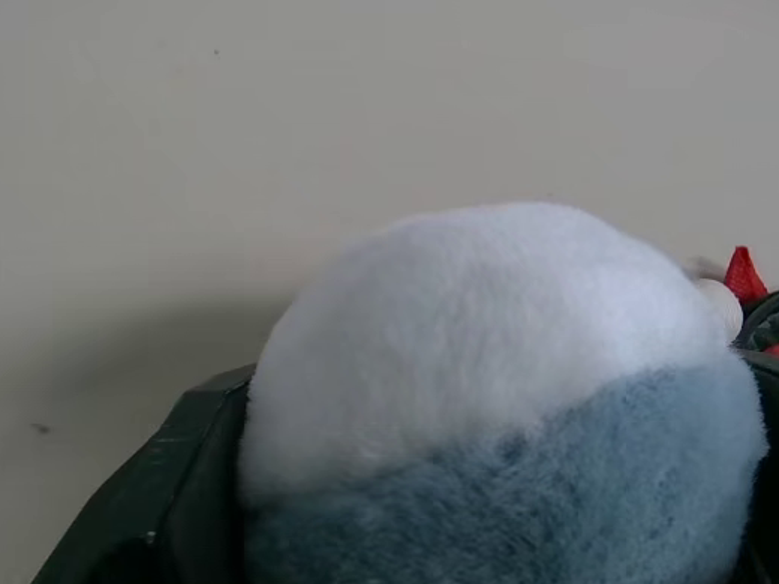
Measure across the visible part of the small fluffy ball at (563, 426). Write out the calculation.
True size ~ 6.5 cm
Edges: (244, 426), (763, 426)
Size in the image = 763 - 244 = 519 px
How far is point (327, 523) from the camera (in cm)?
6.4
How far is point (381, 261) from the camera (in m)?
0.072
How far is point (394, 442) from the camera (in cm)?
6.3
